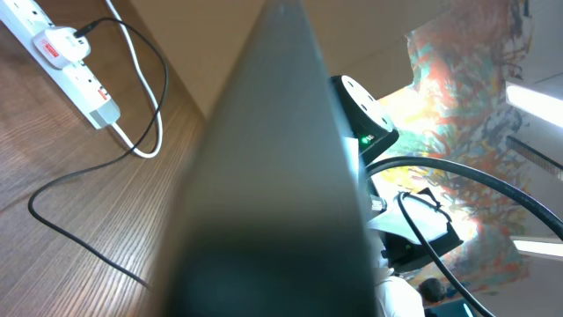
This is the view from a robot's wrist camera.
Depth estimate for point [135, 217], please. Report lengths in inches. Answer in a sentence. Point [135, 217] sits 18.5in from the camera.
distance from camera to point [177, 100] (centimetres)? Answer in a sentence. Point [177, 100] has a depth from the camera of 76.7cm.
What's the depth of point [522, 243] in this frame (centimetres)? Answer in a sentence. The distance from the camera to point [522, 243] is 314.1cm.
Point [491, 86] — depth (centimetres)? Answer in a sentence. Measured from the camera, point [491, 86] is 246.5cm away.
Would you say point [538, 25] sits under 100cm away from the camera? nope
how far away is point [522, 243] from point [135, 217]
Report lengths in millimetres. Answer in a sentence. Between point [135, 217] and point [522, 243], the distance is 4052mm.
